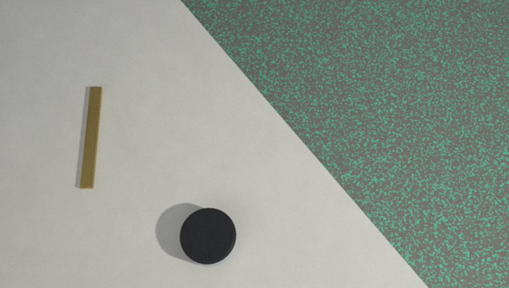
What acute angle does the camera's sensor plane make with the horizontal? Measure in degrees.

22°

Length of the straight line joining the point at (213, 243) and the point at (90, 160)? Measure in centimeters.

25.3 centimeters

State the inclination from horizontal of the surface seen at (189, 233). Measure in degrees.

0°

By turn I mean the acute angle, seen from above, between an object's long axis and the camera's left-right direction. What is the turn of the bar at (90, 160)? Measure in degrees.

88°

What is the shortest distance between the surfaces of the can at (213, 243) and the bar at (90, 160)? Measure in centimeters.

16.6 centimeters

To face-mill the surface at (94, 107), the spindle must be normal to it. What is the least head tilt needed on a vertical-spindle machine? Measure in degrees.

0°

